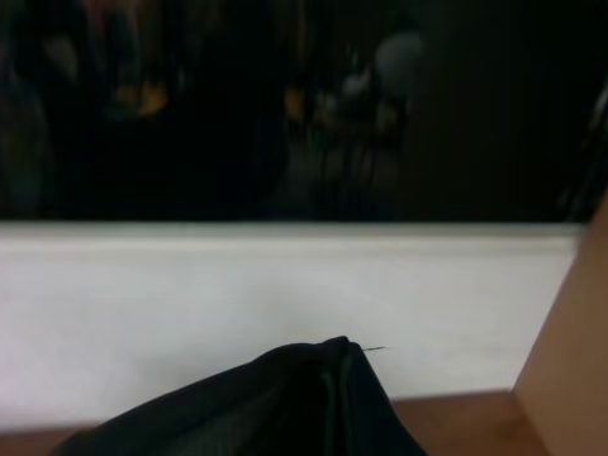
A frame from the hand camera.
Query: Between pixel column 34, row 118 and pixel column 233, row 337, which is at greater depth?
Result: pixel column 233, row 337
Query: Tell me the distance from the camera to pixel column 134, row 374. (Unit: millimeters) Just the number.
Result: 712
Query: For this image, determine the depth of pixel column 536, row 386. (Unit: millimeters) Just the number.
Result: 777
Query: How much distance separates the camera from pixel column 526, row 283 in millimeters? Just the number.
Result: 710
Query: Does pixel column 71, row 328 or pixel column 10, row 69 sit farther from the camera?
Result: pixel column 71, row 328
Query: Determine the distance from pixel column 71, row 328 to pixel column 526, row 283. (Unit: millimeters) Just the number.
Result: 757
Query: Measure how far pixel column 134, row 374 and pixel column 10, row 69 are from each other. (Unit: millimeters) Just the number.
Result: 484
